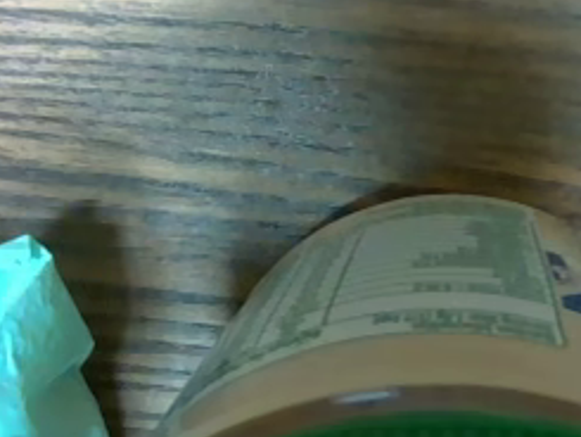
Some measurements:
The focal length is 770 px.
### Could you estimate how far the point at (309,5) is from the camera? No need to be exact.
0.10 m

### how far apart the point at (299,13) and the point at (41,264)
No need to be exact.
0.05 m

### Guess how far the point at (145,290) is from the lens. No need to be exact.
0.12 m

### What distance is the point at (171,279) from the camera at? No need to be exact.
0.12 m

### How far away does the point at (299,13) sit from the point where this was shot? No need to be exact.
0.10 m

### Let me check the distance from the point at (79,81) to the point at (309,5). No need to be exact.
0.03 m

